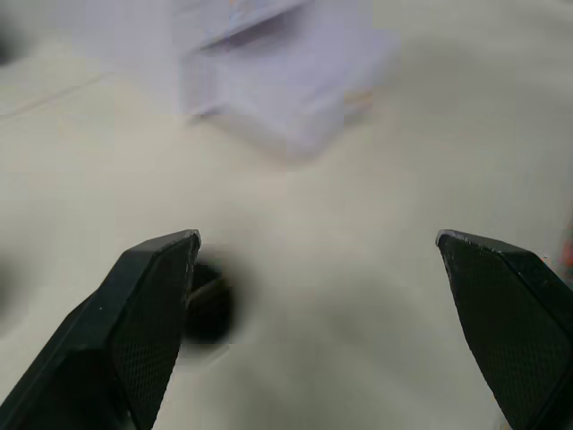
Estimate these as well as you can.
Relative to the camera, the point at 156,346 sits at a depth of 7 centimeters.
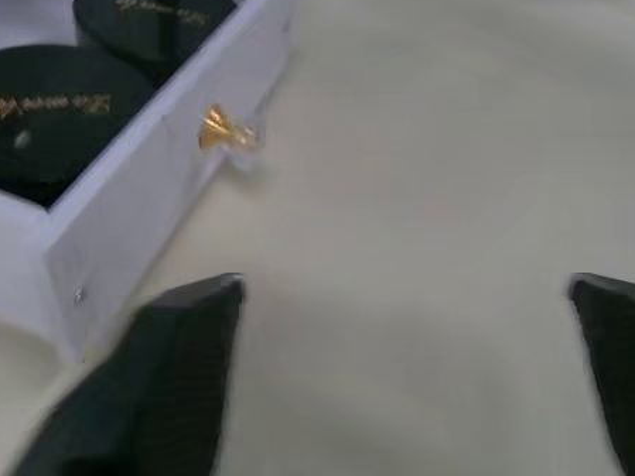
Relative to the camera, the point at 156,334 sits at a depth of 7 centimeters.
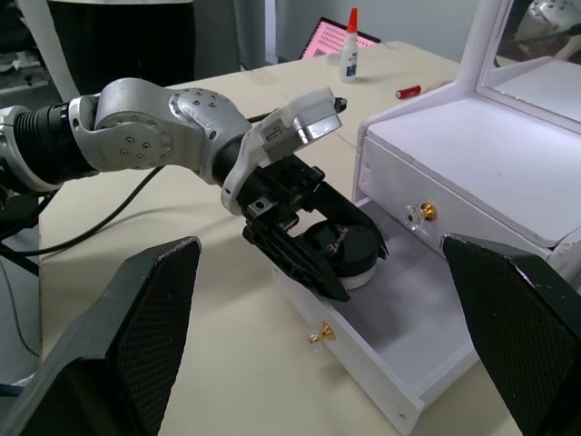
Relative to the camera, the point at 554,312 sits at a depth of 6 centimeters.
